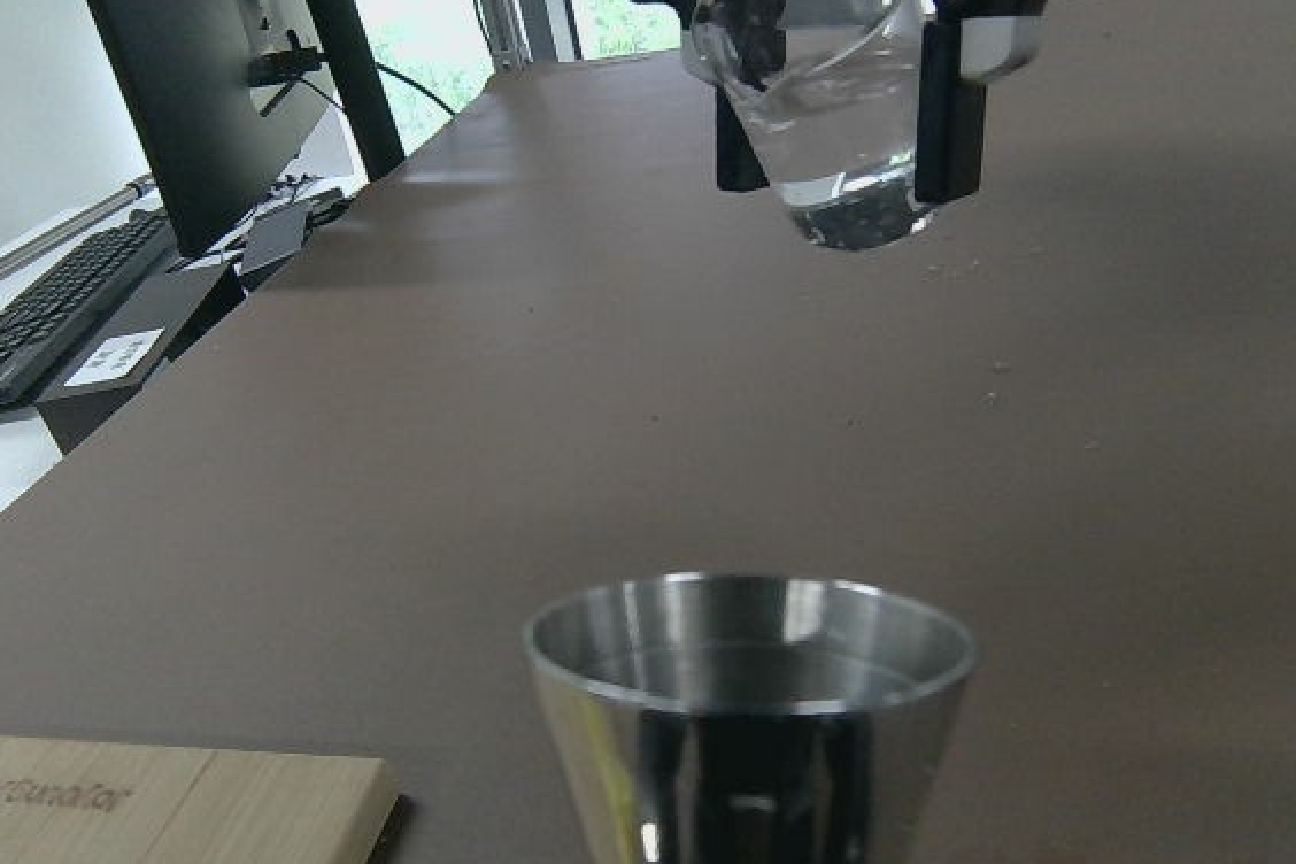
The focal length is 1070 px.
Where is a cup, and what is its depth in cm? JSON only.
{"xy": [747, 722], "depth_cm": 10.0}
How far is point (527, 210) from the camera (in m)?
0.83
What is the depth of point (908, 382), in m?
0.51
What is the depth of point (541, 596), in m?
0.43
